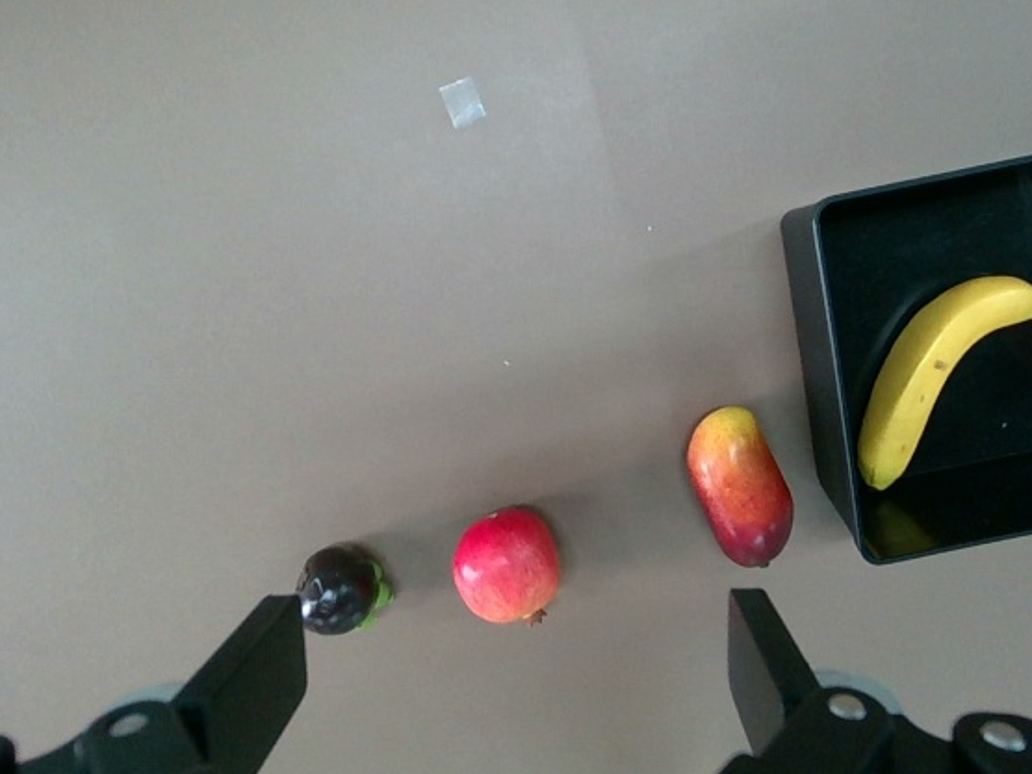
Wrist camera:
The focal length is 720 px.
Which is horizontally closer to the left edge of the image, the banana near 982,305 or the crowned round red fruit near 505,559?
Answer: the crowned round red fruit
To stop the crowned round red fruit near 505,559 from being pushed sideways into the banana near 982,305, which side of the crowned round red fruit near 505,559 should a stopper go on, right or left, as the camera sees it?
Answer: right
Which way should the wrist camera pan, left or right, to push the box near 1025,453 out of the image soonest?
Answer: left
